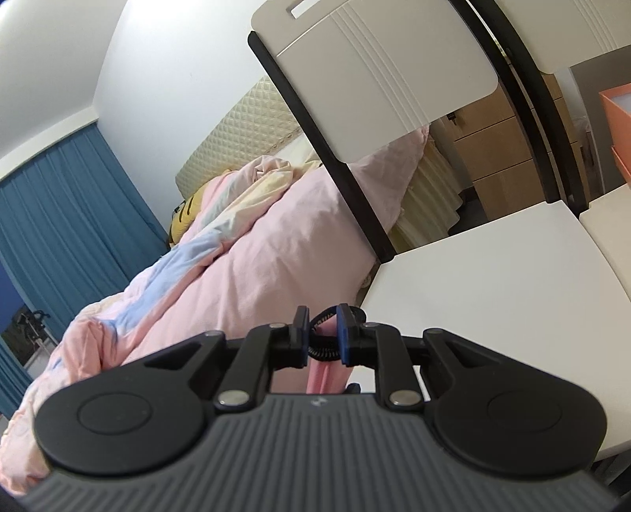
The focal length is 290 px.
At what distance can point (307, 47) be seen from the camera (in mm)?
414

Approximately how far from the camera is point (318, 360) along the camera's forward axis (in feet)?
0.41

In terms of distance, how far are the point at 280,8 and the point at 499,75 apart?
37.9 centimetres

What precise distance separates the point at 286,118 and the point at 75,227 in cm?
248.2

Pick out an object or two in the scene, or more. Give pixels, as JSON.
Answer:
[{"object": "band", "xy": [322, 350]}, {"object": "pink bag", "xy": [325, 373]}]

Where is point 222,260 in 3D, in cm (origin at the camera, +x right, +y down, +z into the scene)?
(-16.1, 2.7, 46.4)

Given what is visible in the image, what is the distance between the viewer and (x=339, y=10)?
0.36 m

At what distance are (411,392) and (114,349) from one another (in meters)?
0.46

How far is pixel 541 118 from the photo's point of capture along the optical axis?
28.5 centimetres

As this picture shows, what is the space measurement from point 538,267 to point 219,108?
1869 millimetres

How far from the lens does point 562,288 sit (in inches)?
9.11

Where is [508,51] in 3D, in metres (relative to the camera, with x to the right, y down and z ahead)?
(0.247, -0.253, 0.262)

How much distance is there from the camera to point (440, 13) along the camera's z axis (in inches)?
11.78

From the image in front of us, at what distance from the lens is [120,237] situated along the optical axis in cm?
253.2

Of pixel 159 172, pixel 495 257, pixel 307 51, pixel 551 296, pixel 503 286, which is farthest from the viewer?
pixel 159 172

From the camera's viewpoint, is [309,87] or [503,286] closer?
[503,286]

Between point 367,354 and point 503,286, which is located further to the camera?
point 503,286

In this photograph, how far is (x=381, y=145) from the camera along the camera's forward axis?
45.0cm
